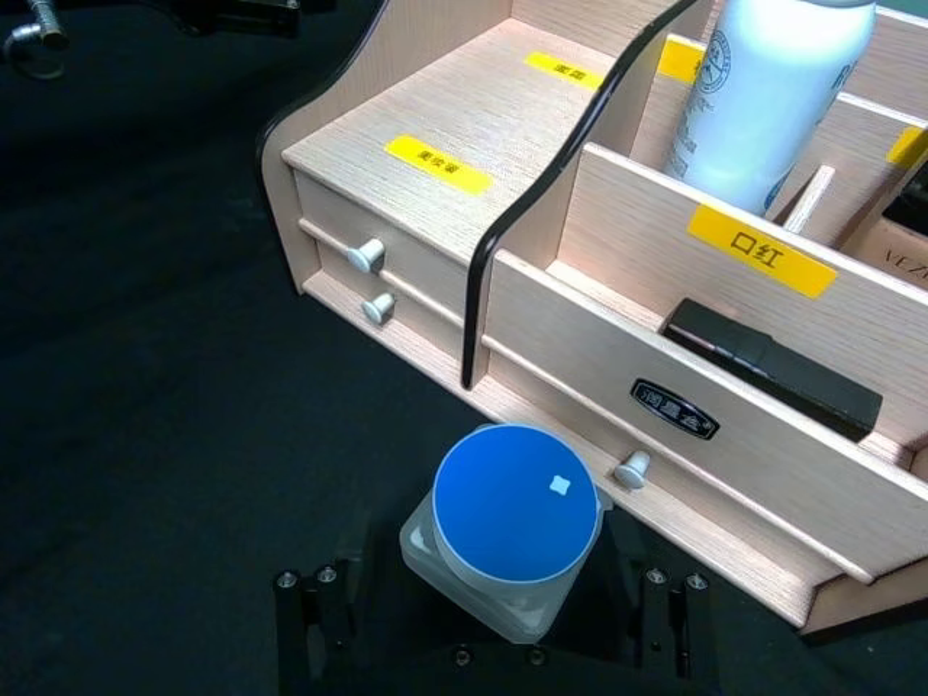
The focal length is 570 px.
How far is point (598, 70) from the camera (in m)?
0.292
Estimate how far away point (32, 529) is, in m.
0.225
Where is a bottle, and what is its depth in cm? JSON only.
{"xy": [780, 57], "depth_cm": 16.6}
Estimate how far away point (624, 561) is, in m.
0.143
